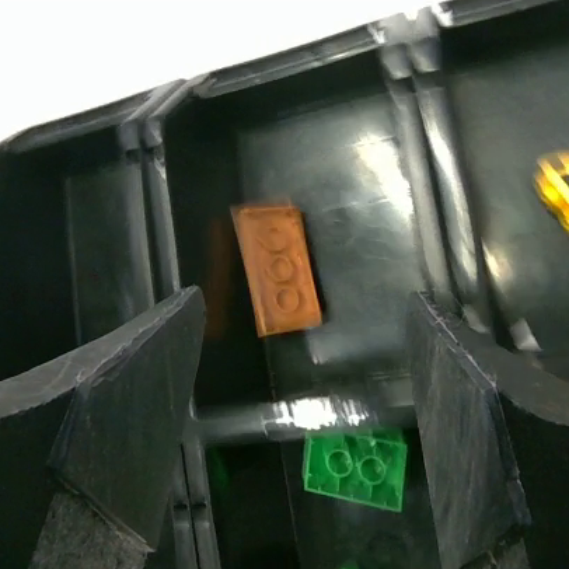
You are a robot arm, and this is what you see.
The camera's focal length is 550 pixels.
Question: Which direction in the image, down or up, should the green brick at 355,468 be moved toward the brown brick at 278,268?
Options: up | down
Answer: up

Question: So the gripper opens to 2 in. Is the brown brick at 278,268 too wide for it?
Options: No | Yes
Answer: No

